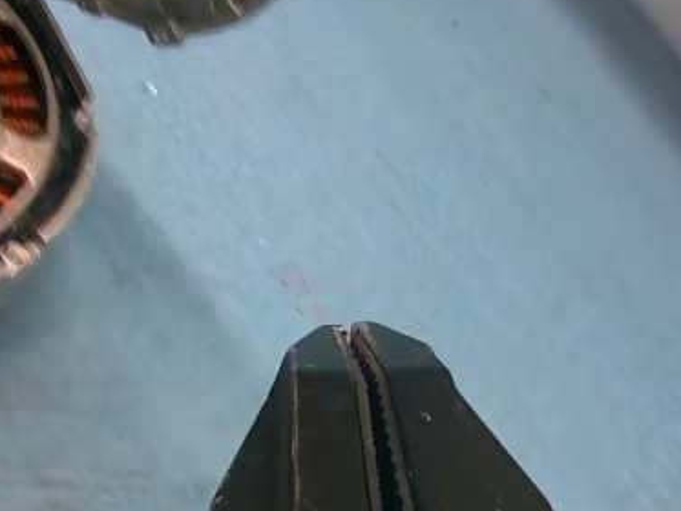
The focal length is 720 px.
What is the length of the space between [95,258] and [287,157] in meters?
0.076

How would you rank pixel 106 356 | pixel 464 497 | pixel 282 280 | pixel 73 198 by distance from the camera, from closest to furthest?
pixel 464 497 < pixel 73 198 < pixel 106 356 < pixel 282 280

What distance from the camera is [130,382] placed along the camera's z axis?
0.150 metres

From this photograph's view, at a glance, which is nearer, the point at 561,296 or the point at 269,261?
the point at 269,261

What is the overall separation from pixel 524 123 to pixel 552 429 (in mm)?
148

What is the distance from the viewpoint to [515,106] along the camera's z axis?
1.078 feet

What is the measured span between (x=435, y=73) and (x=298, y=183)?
0.112 metres

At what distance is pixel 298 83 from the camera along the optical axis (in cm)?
24.1

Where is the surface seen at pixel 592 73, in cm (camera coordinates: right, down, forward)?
(13.4, -9.7, 40.1)

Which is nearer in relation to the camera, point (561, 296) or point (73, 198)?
point (73, 198)

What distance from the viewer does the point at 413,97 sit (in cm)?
28.0

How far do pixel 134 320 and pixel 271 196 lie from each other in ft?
0.206

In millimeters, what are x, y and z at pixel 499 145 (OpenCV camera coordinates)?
(64, -45, 302)

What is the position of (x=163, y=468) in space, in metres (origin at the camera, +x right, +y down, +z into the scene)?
(-0.036, 0.044, 0.145)

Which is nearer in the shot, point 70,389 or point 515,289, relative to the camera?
point 70,389

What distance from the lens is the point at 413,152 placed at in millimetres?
261

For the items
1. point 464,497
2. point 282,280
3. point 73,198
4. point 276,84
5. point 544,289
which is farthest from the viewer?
point 544,289

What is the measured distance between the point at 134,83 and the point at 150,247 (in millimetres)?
53

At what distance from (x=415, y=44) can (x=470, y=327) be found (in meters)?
0.133

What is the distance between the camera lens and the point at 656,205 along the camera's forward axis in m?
0.363

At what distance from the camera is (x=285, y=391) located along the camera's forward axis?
79 mm

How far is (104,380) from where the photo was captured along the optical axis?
14.6 cm

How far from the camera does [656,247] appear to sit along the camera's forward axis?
1.111 feet
